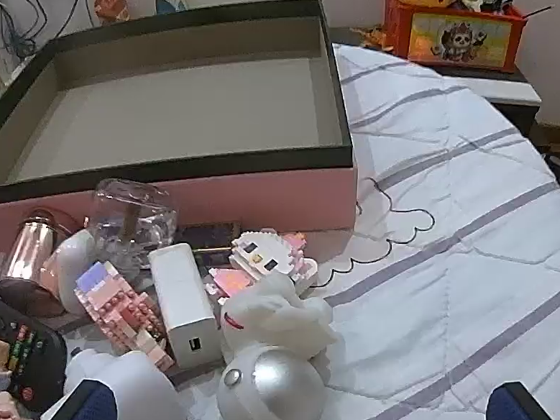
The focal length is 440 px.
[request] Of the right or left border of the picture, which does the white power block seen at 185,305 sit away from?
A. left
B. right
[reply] B. right
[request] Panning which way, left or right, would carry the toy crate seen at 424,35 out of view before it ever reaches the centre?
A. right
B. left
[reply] B. left
